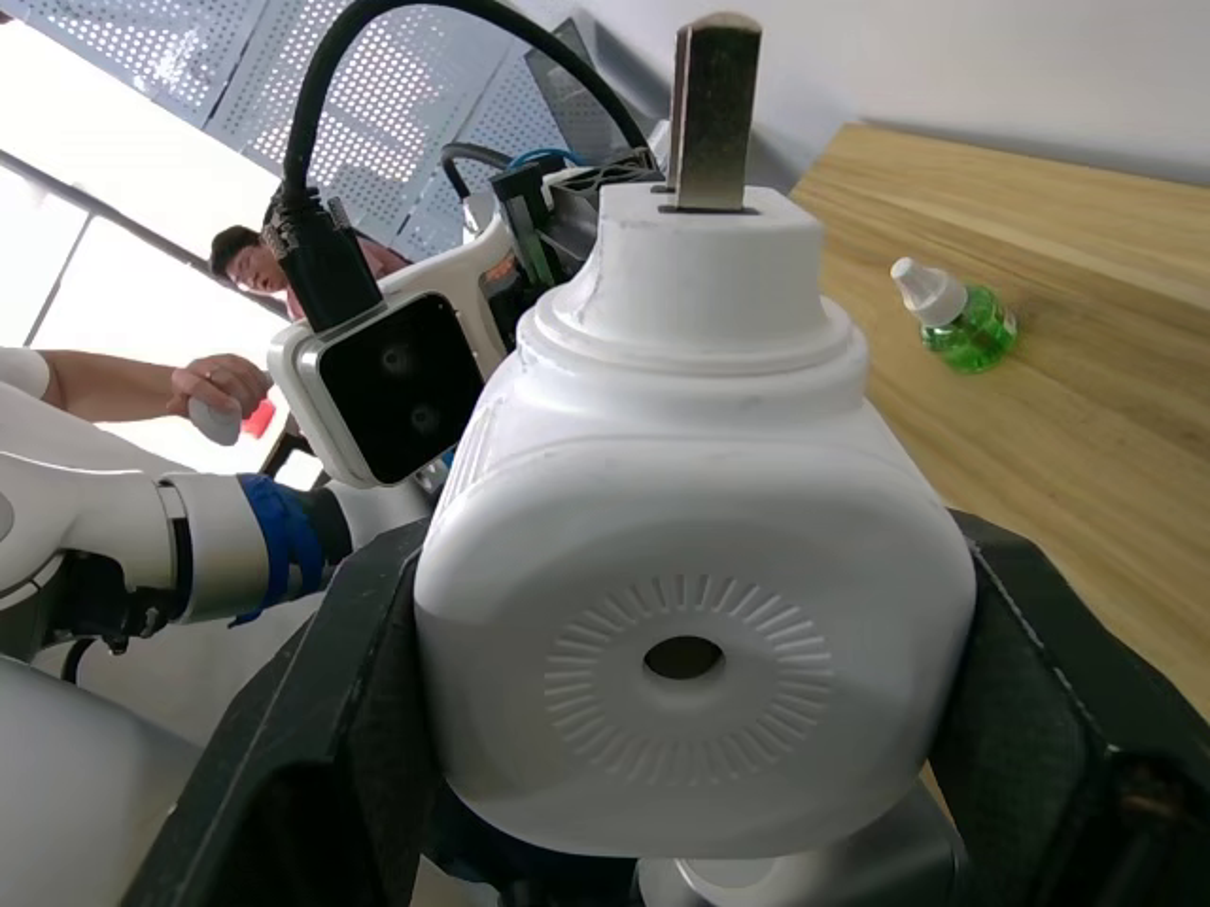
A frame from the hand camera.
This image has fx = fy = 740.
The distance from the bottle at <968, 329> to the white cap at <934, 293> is 0.029 m.
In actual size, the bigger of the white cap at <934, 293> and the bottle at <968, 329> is the bottle.
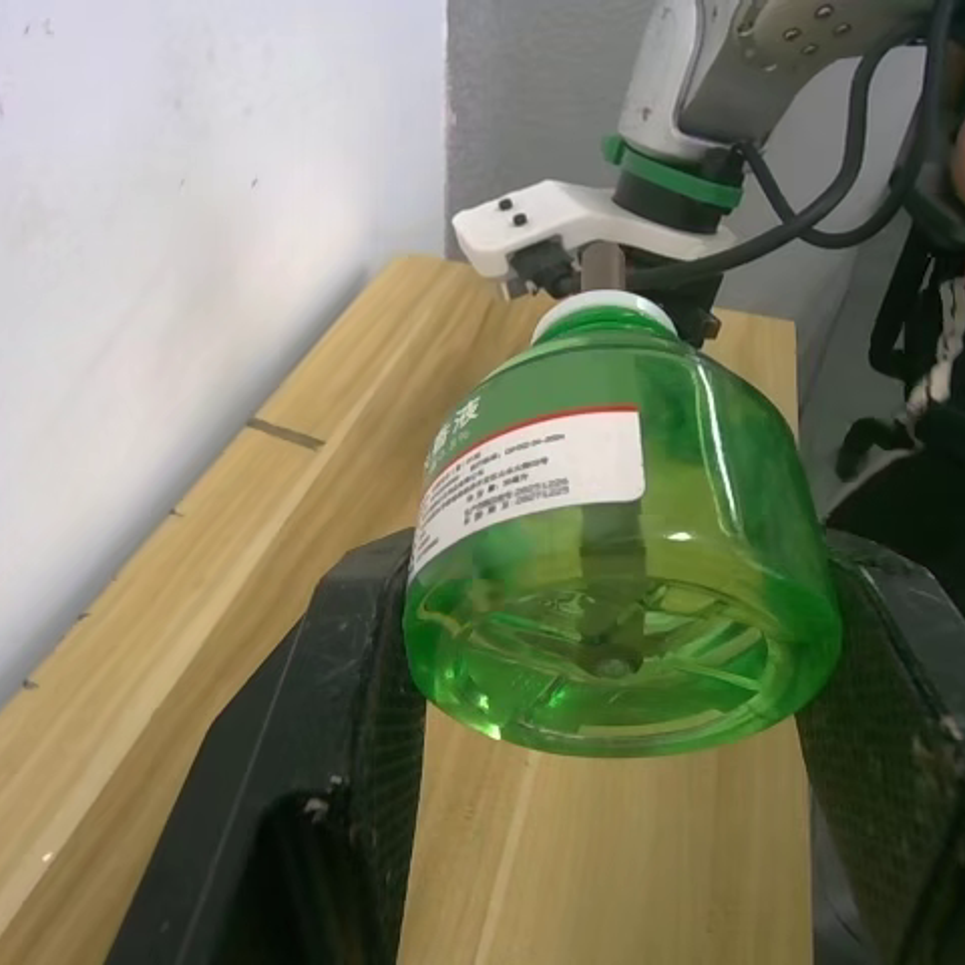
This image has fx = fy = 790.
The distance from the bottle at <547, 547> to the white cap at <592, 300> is 0.050 m.
